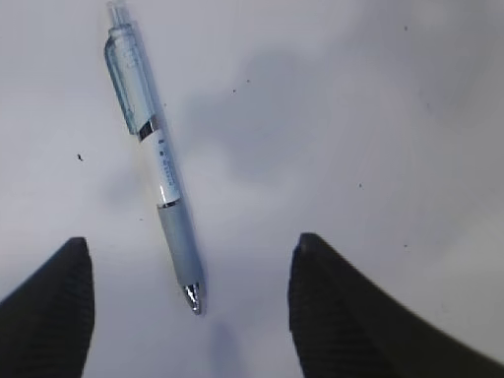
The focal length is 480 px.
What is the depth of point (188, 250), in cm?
23.0
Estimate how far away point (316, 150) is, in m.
0.23
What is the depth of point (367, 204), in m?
0.24
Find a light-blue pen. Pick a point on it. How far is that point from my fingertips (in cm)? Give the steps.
Where the fingertips would meet: at (188, 249), depth: about 12.1 cm
Light-blue pen: at (152, 143), depth: about 22.4 cm
Ahead = object depth - fingertip depth = 22.4 - 12.1 = 10.3 cm
Right of the fingertips: about -1.8 cm
Down from the fingertips: about -2.8 cm
Distance = sqrt(ahead^2 + right^2 + down^2) = sqrt(10.3^2 + (-1.8)^2 + (-2.8)^2) = 10.8 cm
